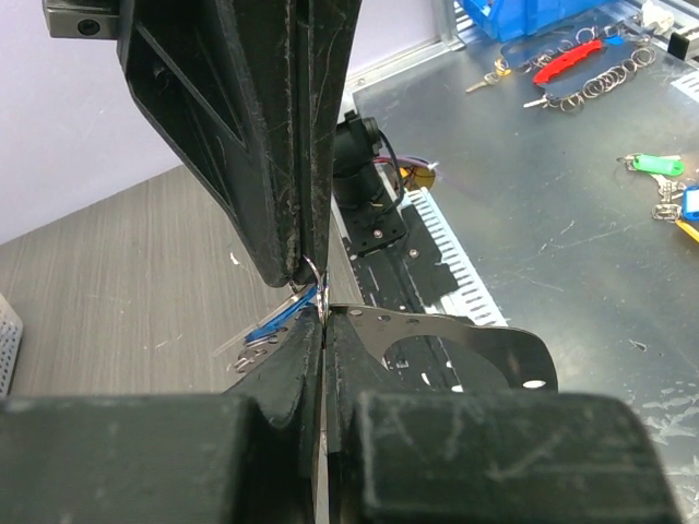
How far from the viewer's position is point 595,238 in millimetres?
514

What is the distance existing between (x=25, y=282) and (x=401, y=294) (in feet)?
2.117

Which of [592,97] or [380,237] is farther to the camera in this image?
[592,97]

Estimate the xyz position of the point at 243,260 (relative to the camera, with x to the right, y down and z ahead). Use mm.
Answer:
(-148, -2, 651)

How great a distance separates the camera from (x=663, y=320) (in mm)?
443

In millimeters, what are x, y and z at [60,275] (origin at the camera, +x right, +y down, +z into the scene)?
(-474, 22, 749)

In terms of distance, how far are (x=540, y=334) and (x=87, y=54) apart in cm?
74.1

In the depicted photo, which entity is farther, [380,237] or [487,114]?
[487,114]

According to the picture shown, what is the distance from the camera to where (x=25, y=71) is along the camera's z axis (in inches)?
27.33

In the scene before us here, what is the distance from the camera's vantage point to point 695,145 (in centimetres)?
55.1

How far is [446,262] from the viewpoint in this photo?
0.551 metres

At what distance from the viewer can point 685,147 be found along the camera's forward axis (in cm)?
55.2

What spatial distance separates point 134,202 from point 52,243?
165 millimetres

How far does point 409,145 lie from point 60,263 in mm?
602

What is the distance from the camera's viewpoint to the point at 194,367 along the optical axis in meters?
0.563

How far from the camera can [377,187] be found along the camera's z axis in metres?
0.620

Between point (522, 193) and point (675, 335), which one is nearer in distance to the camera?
point (675, 335)

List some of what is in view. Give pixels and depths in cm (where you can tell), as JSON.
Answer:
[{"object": "keyring", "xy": [322, 293]}, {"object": "metal bench", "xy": [578, 218], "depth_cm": 53.5}, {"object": "key", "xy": [277, 323]}]
